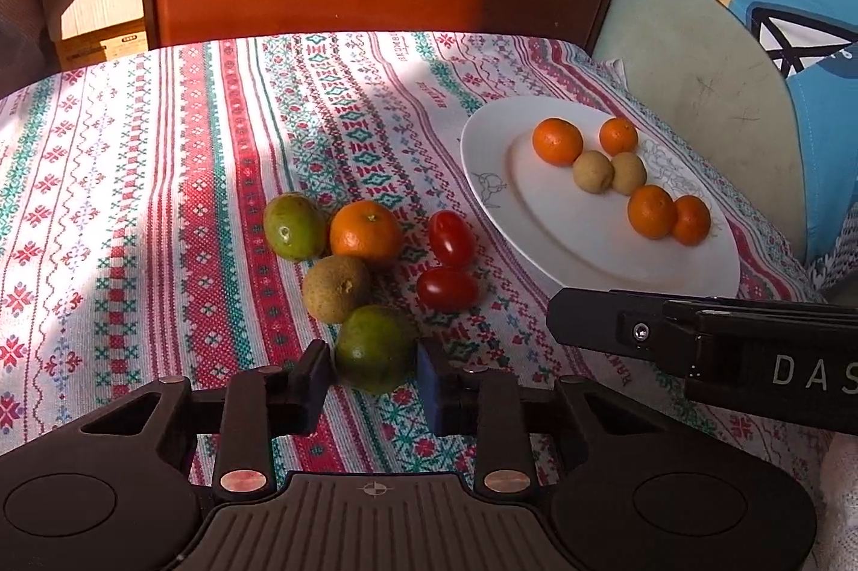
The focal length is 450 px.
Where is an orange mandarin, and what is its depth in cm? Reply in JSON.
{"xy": [367, 232], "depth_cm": 19.0}
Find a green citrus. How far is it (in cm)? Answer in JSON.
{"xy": [293, 226], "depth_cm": 19.0}
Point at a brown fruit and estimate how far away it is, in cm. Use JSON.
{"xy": [336, 287], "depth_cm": 17.0}
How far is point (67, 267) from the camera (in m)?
0.178
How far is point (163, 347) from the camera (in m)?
0.165
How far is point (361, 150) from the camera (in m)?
0.260
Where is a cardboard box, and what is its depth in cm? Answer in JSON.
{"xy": [97, 12], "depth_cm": 36.7}
